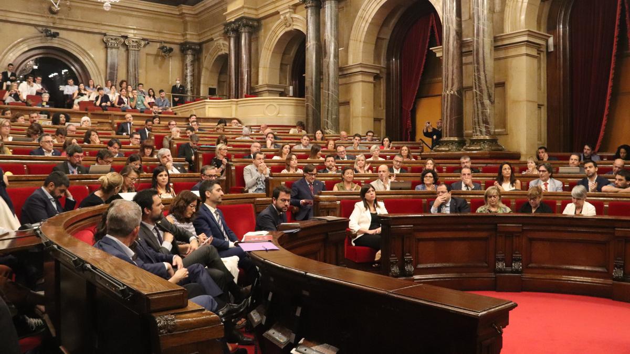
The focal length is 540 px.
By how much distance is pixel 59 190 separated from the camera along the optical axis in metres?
4.11

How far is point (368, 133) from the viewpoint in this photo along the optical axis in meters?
11.5

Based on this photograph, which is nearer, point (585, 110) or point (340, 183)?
point (340, 183)

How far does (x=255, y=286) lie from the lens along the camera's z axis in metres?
2.73

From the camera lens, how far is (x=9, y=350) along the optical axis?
139 centimetres

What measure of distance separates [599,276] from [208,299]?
335 centimetres

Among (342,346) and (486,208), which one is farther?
(486,208)

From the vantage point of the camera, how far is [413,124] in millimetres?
14016

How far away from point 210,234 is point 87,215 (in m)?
0.89

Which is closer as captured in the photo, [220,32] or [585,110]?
[585,110]

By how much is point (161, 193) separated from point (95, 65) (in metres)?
15.2

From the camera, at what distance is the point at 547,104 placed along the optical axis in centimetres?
1080

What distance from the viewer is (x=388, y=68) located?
13.9 m

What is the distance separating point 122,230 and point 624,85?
34.0 ft

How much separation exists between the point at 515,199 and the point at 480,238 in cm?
109

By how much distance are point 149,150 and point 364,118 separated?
7583 mm

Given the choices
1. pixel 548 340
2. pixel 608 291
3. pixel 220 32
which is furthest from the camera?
pixel 220 32

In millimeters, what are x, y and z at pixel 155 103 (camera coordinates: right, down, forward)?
(-4700, -2161, 15852)

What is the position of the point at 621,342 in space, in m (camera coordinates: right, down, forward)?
(1.90, 1.03, 3.35)

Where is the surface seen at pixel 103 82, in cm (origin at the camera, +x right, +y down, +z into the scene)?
(-717, -322, 1830)

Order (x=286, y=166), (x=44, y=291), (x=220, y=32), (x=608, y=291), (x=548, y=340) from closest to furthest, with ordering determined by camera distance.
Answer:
(x=44, y=291)
(x=548, y=340)
(x=608, y=291)
(x=286, y=166)
(x=220, y=32)

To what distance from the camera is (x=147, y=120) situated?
9.91 meters

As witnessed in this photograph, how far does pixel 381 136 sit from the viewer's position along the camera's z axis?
13922mm
